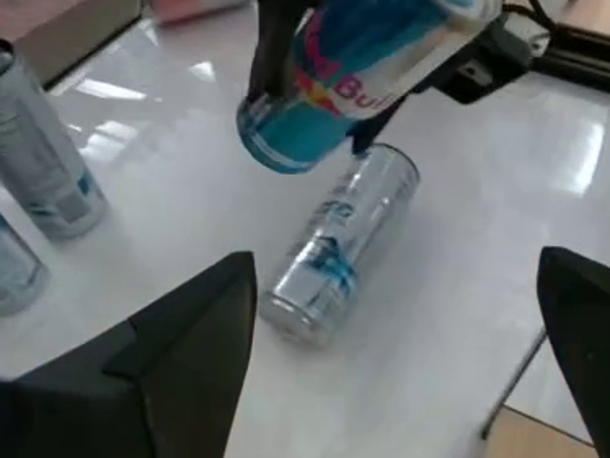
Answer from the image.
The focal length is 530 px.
* **sideways and up-down end effector shift to the slim blue-and-silver aluminium beverage can at (413, 4):** 13 millimeters to the right and 53 millimeters up
* **axial distance tip to the slim blue-and-silver aluminium beverage can at (413, 4):** 93 millimeters
